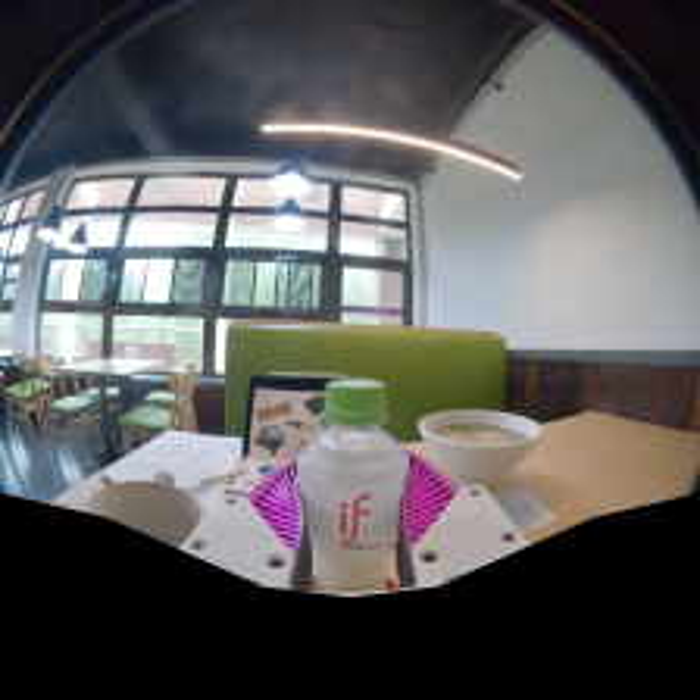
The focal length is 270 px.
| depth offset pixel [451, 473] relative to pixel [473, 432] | -0.09 m. |
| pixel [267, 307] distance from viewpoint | 2.88 m. |
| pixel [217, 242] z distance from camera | 2.69 m. |
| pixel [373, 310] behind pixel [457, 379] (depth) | 2.01 m. |
